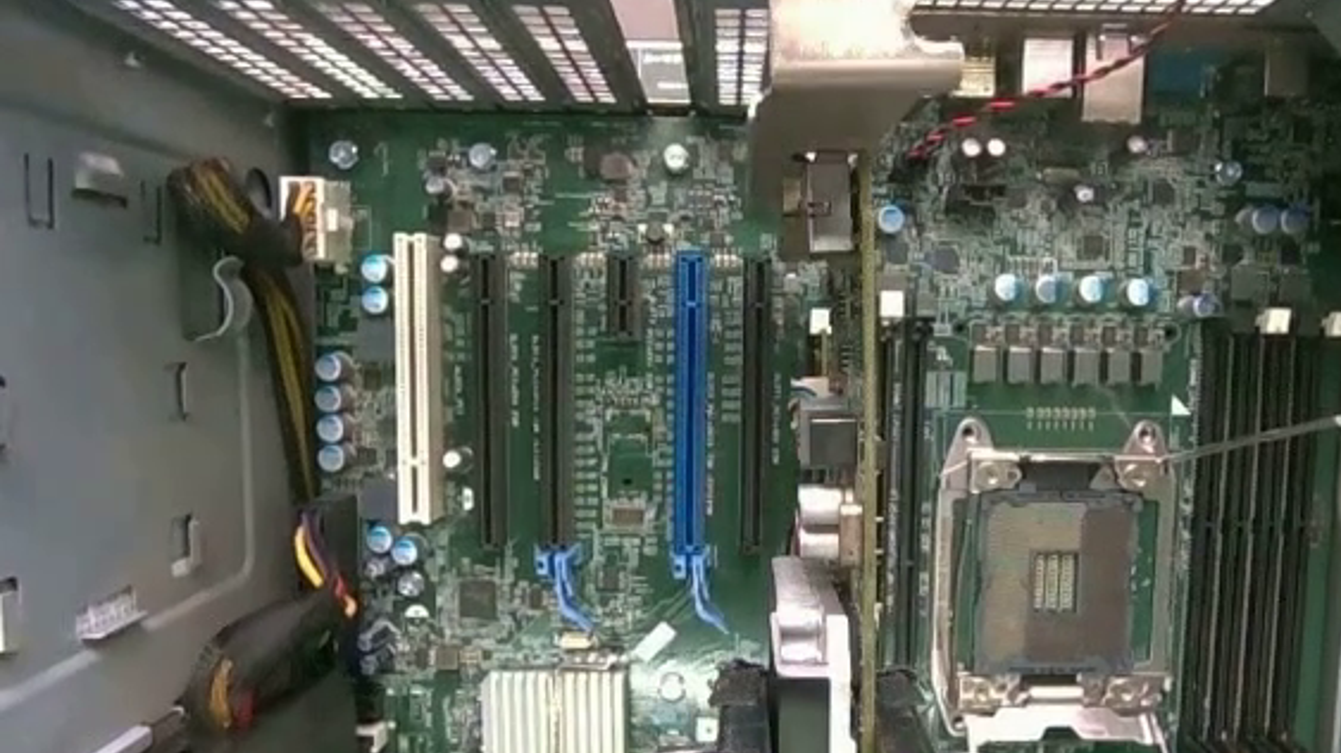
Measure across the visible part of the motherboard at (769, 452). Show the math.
Actual size ≈ 29.5 cm
Edges: (325, 472), (1277, 430)
Size in the image = sqrt((1277 - 325)^2 + (472 - 430)^2) = 953 px
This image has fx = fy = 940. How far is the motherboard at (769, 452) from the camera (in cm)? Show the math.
Distance = focal length * actual size / size in the image = 940 * 29.5 / 953 = 29.1 cm
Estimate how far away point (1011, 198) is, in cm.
28.8
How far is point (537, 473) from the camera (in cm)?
29.1
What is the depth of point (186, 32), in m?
0.204
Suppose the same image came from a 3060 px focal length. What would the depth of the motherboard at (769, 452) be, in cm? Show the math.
Distance = focal length * actual size / size in the image = 3060 * 29.5 / 953 = 94.7 cm
